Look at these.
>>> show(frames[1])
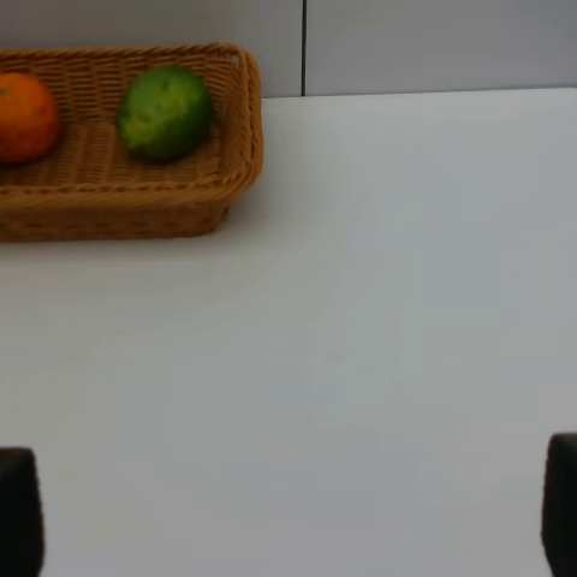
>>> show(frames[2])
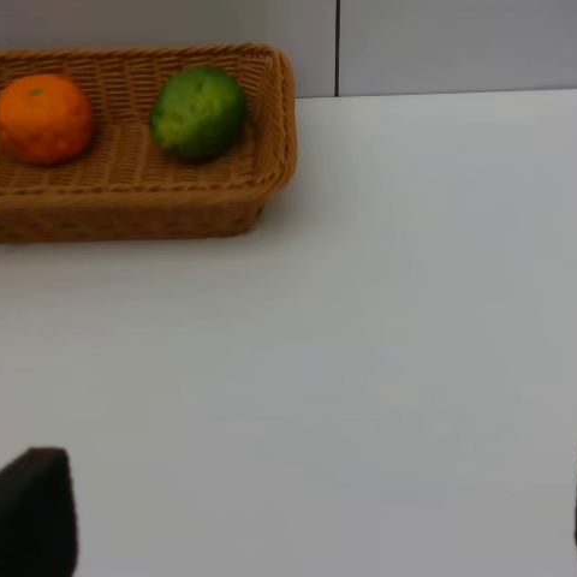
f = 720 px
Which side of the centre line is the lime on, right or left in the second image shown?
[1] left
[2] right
1
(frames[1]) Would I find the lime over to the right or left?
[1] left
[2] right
1
